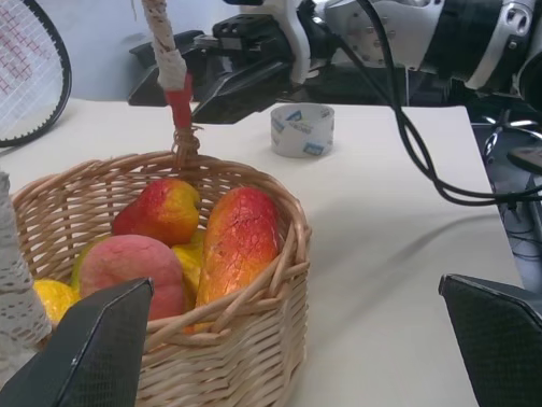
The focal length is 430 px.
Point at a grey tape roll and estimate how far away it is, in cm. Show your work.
Location: (302, 128)
Edge pixels: (271, 130), (333, 130)
Apparent size = 333 - 271 = 62 px
Physical size: about 8.2 cm
Distance = focal length * physical size / apparent size = 430 * 8.2 / 62 = 56.9 cm
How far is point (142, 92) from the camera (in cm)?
30.0
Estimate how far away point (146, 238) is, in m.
0.25
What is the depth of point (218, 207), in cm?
26.3
